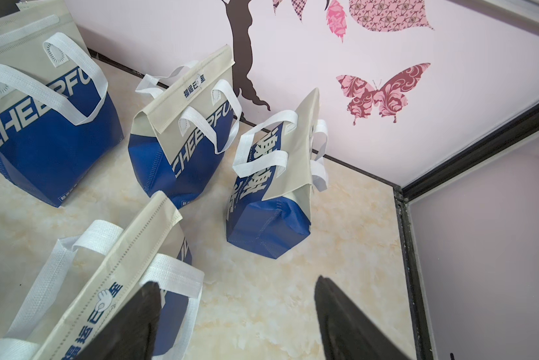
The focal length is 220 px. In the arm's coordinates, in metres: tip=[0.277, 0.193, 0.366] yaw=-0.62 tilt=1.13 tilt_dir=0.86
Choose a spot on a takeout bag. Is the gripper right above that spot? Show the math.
Takeout bag: pixel (267, 225)
Where the gripper would land: (198, 335)
Offset right in the picture: about 0.094 m
Offset up in the picture: about 0.136 m
Picture right, in the arm's axes = (cos(yaw), sin(yaw)) = (cos(-0.62), sin(-0.62)) = (0.814, -0.581)
Picture up, in the arm's axes = (-sin(yaw), cos(yaw)) = (0.581, 0.814)
Move = offset right * picture right + offset up * picture up = 0.094 * (0.814, -0.581) + 0.136 * (0.581, 0.814) = (0.156, 0.056) m
Goal = tip + move = (0.277, 0.193) + (0.156, 0.056) = (0.433, 0.249) m
Length of the move = sqrt(0.156^2 + 0.056^2) = 0.166 m
Lined up (within 0.02 m)? 0.166 >= 0.02, so no
